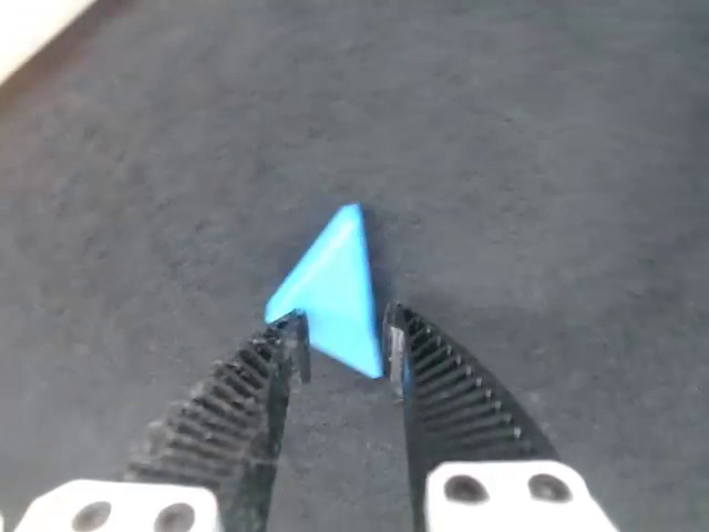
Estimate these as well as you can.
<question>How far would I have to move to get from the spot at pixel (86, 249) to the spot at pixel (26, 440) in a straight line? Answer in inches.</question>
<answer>3.0 inches</answer>
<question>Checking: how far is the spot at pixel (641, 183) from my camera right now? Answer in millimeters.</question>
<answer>The spot at pixel (641, 183) sits about 116 millimeters away.</answer>
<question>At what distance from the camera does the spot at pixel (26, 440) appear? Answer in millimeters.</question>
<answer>Around 160 millimeters.</answer>
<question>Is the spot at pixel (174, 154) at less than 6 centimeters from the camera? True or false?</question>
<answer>False</answer>
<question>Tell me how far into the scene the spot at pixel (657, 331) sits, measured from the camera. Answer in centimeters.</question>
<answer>Somewhere near 13.4 centimeters.</answer>
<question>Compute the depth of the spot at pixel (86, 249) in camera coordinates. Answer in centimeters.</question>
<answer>I'd say 12.7 centimeters.</answer>
